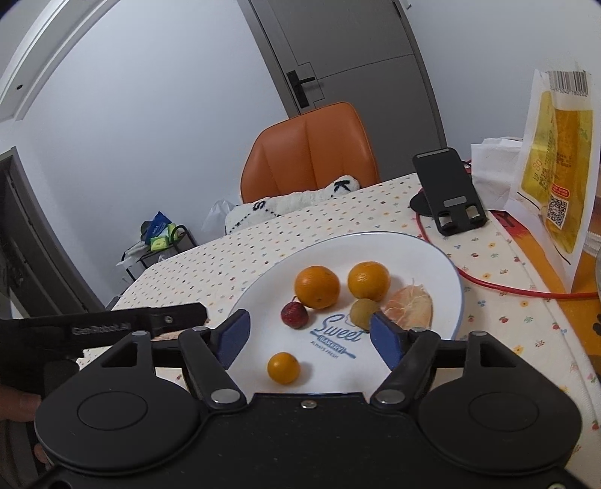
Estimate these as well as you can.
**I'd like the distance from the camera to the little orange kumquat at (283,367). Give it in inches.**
roughly 8.0 in

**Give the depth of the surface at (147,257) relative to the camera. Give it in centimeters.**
roughly 206.0 cm

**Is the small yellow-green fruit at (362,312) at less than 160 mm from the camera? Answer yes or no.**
no

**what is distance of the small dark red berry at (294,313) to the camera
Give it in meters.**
roughly 0.254 m

